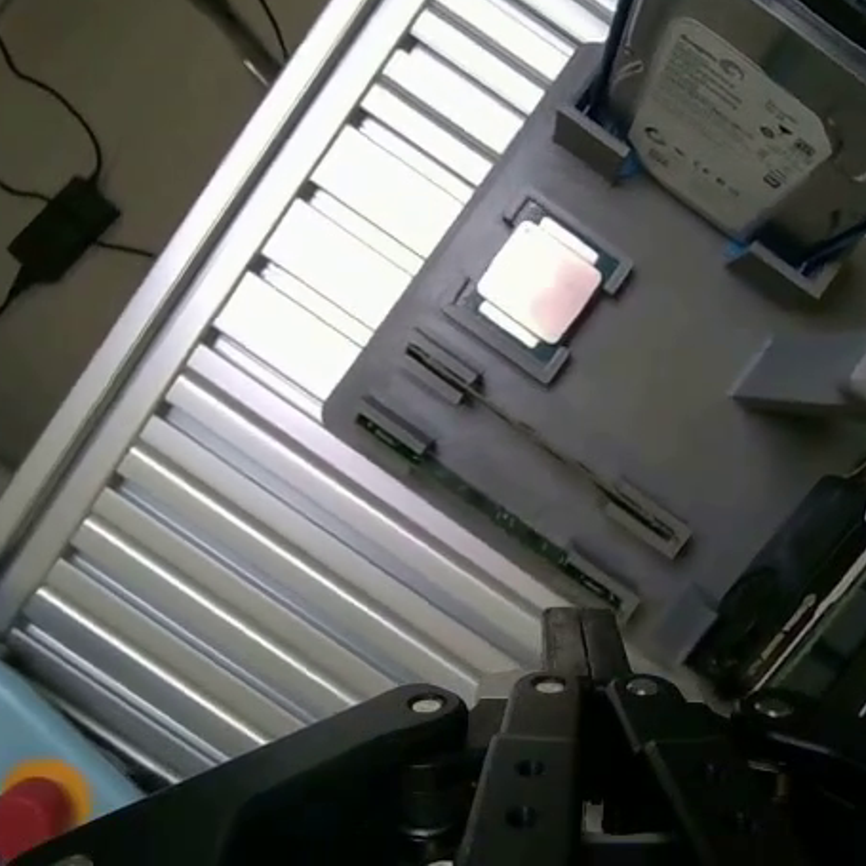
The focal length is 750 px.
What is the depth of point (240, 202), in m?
0.34
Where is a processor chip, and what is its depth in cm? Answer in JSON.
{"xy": [539, 280], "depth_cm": 31.4}
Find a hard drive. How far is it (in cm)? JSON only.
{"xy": [792, 103], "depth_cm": 20.9}
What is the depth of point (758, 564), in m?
0.30
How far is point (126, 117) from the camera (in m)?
1.15
